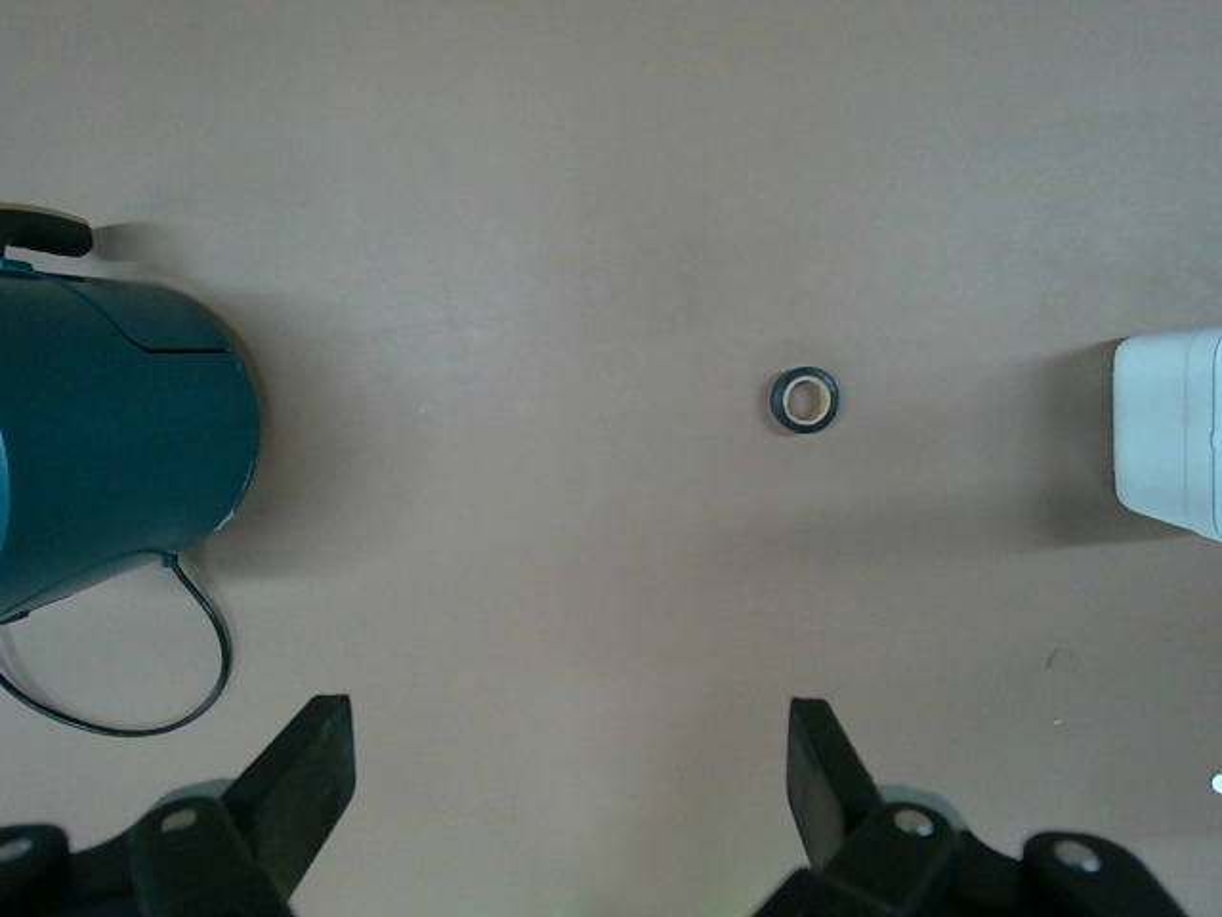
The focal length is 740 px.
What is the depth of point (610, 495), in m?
0.624
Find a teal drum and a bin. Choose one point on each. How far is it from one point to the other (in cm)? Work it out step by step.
Teal drum: pixel (115, 449), depth ≈ 44.7 cm
Bin: pixel (1167, 430), depth ≈ 52.4 cm
Offset across the image ≈ 69.9 cm
Depth offset = 52.4 − 44.7 = 7.7 cm
Total distance = √(offset across the image² + depth offset²) = √(69.9² + 7.7²) = 70.3 cm
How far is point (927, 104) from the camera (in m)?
0.568
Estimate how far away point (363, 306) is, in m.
0.608
